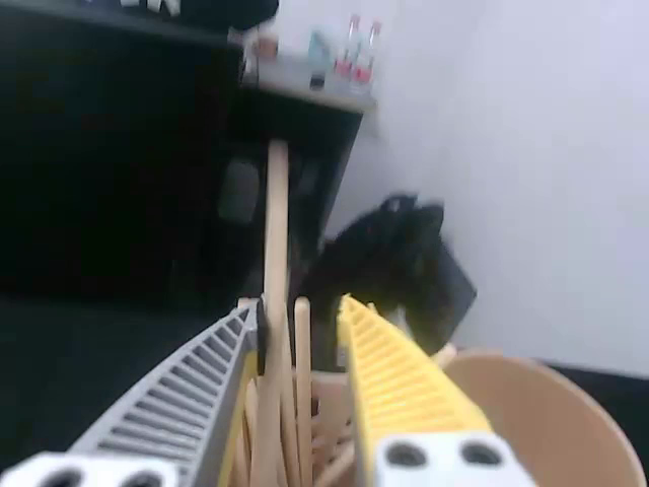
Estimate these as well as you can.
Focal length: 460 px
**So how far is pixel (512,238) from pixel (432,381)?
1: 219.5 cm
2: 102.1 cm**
2

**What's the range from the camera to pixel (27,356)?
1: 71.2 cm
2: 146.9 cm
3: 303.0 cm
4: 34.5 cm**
4

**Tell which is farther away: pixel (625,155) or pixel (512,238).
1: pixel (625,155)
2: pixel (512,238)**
2

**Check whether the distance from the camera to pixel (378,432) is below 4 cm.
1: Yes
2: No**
2

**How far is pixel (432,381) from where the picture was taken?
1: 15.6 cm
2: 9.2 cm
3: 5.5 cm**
2

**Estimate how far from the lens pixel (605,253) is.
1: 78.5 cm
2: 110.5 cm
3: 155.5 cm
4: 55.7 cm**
1

